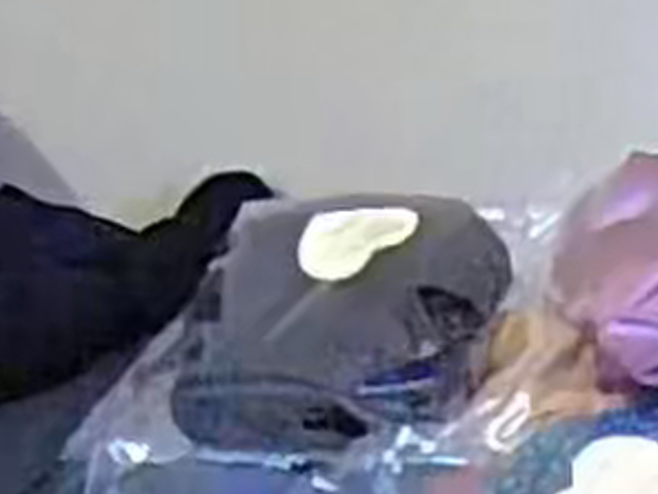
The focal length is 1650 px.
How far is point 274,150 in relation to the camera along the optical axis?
2.632 ft

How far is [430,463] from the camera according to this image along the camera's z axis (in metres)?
0.545

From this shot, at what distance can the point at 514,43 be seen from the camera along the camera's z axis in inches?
29.34

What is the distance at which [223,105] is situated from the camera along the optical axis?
2.642 ft

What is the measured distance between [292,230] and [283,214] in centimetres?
1.3

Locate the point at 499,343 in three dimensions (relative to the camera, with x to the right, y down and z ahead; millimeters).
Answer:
(61, 35, 587)

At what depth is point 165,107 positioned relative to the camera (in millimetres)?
818

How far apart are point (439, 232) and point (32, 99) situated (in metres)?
0.302

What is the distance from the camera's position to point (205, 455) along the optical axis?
1.840 ft

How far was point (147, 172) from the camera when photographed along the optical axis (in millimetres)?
827

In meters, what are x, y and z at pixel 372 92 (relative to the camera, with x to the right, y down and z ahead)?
(0.021, -0.073, 0.779)

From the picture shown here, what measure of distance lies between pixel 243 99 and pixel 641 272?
319 mm

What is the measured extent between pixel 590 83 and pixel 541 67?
23 mm

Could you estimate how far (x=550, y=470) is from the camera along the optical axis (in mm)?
489

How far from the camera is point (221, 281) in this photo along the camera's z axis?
64.1 centimetres

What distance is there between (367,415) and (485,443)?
0.143ft

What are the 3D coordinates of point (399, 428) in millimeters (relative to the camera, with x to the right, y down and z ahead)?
(24, 61, 557)
